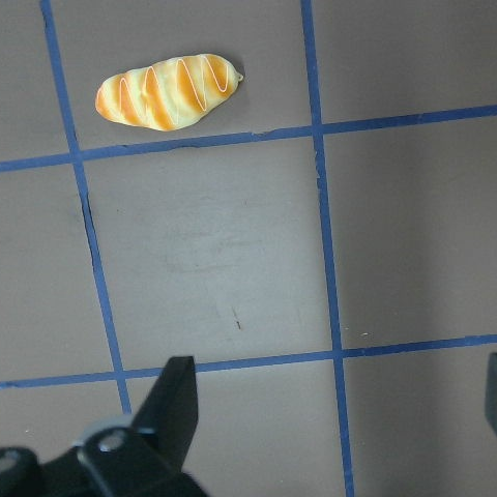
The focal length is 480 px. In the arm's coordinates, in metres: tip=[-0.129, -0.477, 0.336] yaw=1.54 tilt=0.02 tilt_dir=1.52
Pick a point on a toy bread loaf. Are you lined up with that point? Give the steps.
Toy bread loaf: pixel (167, 95)
Where the gripper would land: (321, 216)
Gap right in the picture ≈ -0.136 m
Gap up in the picture ≈ 0.115 m
Picture right, in the arm's axes = (cos(yaw), sin(yaw)) = (cos(1.54), sin(1.54)) = (0.031, 1.000)
Picture up, in the arm's axes = (-sin(yaw), cos(yaw)) = (-1.000, 0.031)
Move = gap right · picture right + gap up · picture up = -0.136 · (0.031, 1.000) + 0.115 · (-1.000, 0.031) = (-0.119, -0.132) m
Target = tip + move = (-0.129, -0.477) + (-0.119, -0.132) = (-0.248, -0.609) m
Length of the move = √((-0.119)² + (-0.132)²) = 0.178 m
Lined up (within 0.02 m)? 0.178 ≥ 0.02, so no
